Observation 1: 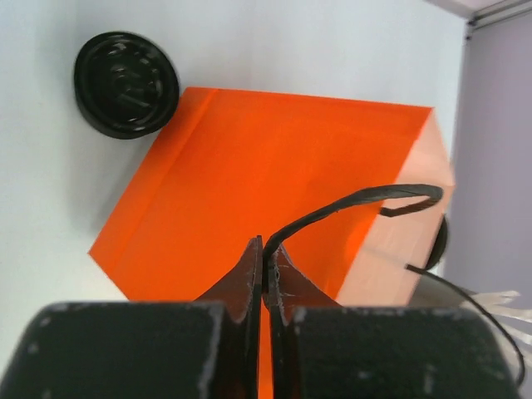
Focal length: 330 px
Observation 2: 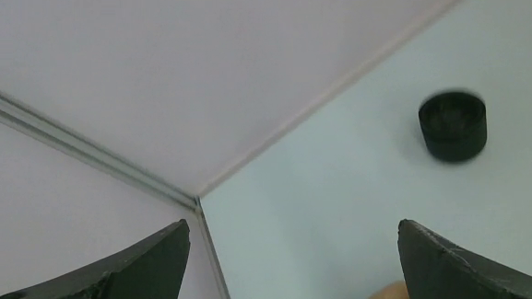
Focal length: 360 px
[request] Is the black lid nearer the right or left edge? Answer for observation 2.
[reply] right
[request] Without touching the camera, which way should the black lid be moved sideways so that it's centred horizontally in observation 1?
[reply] right
